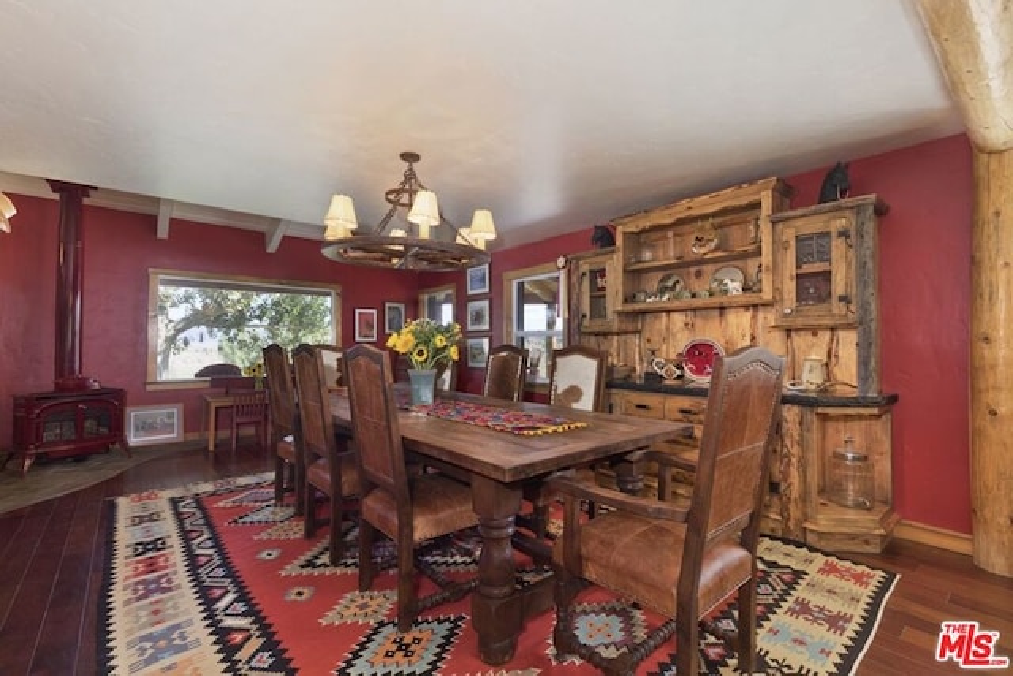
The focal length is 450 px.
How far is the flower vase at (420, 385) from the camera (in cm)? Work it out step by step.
Opposite edges: (422, 369), (422, 405)
Real size ≈ 22.0 cm
Size in pixels = 405 - 369 = 36 px
Depth = focal length × real size / size in pixels = 450 × 22.0 / 36 = 275.0 cm
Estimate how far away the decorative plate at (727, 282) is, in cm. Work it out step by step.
Opposite edges: (711, 281), (744, 281)
Real size ≈ 24.5 cm
Size in pixels = 744 - 711 = 33 px
Depth = focal length × real size / size in pixels = 450 × 24.5 / 33 = 334.1 cm
